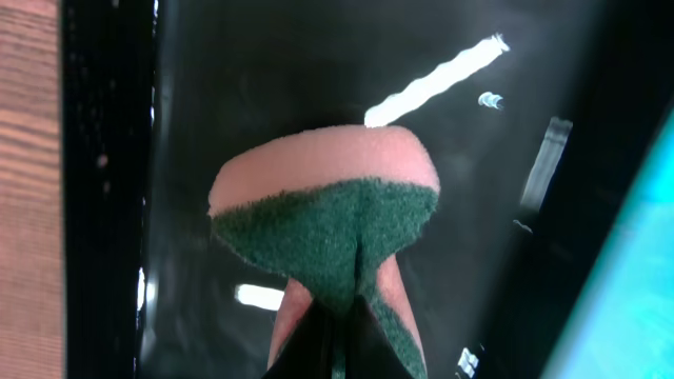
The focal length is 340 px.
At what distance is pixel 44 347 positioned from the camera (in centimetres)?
17.3

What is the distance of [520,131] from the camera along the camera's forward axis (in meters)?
0.145

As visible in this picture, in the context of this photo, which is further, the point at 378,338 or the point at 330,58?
the point at 330,58

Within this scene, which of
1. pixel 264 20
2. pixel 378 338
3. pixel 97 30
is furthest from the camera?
pixel 264 20

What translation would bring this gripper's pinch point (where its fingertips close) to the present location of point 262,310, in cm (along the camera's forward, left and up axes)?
(7.1, 3.6, -2.4)

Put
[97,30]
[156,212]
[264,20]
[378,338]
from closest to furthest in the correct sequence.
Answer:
1. [378,338]
2. [97,30]
3. [264,20]
4. [156,212]

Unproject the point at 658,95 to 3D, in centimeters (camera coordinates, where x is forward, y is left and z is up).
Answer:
(11.2, -10.6, 3.2)

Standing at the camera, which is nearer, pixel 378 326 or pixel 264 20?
pixel 378 326

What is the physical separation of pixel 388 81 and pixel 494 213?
77mm

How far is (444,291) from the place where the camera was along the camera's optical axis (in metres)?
0.166

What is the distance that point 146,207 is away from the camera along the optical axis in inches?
5.85

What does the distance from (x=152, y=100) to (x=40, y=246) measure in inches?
3.59

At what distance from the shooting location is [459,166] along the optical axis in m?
0.149

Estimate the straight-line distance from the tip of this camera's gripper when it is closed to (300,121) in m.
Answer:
0.079

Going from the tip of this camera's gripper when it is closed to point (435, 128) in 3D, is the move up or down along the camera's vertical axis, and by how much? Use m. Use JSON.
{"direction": "up", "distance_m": 0.060}

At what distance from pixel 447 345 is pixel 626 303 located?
0.293 ft

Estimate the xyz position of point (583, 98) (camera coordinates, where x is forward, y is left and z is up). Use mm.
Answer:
(139, -101, 38)

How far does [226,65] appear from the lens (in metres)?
0.135

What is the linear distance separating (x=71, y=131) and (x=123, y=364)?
118 millimetres

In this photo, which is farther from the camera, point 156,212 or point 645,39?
point 156,212

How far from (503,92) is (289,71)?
8.8 centimetres

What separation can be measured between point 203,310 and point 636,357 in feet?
0.729

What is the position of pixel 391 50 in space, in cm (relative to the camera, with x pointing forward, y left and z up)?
(13.5, -2.1, 5.6)

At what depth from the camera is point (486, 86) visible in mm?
140

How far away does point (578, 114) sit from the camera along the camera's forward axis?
14.1cm

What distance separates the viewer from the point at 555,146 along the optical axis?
5.77 inches

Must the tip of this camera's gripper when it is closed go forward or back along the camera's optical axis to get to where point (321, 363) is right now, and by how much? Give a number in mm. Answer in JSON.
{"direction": "back", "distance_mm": 33}
